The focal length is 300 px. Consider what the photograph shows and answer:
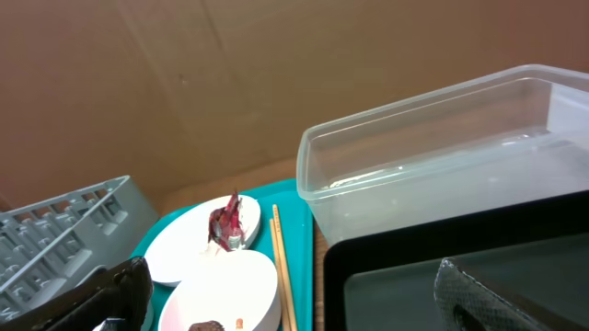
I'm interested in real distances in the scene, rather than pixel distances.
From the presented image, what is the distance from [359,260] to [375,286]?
1.09 inches

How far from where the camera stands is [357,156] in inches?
18.10

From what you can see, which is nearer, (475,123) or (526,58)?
(475,123)

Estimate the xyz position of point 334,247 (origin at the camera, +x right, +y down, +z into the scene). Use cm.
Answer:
(4.2, 8.3, 29.8)

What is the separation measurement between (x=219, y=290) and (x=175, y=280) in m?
0.091

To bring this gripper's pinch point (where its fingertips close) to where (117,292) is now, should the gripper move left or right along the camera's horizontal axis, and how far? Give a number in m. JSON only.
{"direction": "left", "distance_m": 0.046}

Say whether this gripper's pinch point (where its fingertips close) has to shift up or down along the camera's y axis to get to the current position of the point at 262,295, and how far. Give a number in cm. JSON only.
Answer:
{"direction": "down", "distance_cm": 10.2}

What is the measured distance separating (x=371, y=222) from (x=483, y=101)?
254 millimetres

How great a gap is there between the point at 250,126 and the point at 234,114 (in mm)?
41

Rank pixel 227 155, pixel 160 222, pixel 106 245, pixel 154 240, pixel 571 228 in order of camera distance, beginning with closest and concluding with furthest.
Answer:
pixel 571 228 → pixel 106 245 → pixel 154 240 → pixel 160 222 → pixel 227 155

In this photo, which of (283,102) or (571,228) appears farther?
(283,102)

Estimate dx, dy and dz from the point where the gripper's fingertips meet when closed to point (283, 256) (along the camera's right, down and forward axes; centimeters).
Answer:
(-1.0, 7.9, 27.1)

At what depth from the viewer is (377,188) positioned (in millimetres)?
286

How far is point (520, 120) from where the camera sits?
16.40 inches

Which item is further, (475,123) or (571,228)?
(475,123)

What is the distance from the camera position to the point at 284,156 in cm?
64.4

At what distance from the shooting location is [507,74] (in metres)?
0.389

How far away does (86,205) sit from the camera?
60.0cm

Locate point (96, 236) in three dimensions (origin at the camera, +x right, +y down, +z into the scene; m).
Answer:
(-0.302, 0.112, 0.458)

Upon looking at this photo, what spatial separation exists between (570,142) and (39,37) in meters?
0.821

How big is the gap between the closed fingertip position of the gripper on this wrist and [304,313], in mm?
222

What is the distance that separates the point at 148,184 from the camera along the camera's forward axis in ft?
2.327

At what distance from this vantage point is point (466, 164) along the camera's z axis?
26.8 centimetres

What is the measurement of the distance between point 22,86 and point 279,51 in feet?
1.800

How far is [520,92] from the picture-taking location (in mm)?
398

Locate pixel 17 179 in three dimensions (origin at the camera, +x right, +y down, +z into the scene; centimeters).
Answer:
(-69.3, 4.0, 74.7)

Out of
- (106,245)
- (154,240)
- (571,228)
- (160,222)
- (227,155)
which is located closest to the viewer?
(571,228)
